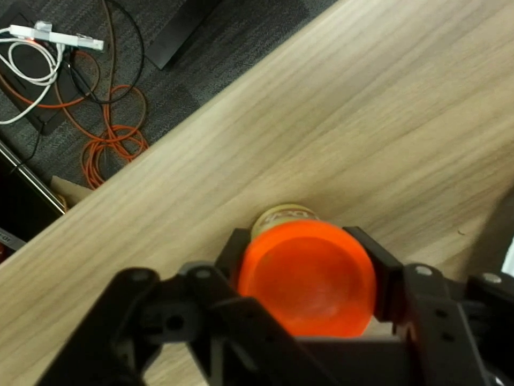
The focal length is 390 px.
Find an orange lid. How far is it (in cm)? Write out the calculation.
Pixel: (308, 279)
Edges: (249, 242), (373, 313)
Size in the image = √((373 − 249)² + (313 − 242)²) = 143 px
Actual size ≈ 5.2 cm
Depth = focal length × actual size / size in the image = 390 × 5.2 / 143 = 14.2 cm
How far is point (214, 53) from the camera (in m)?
1.206
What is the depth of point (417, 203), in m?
0.188
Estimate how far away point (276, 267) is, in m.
0.146
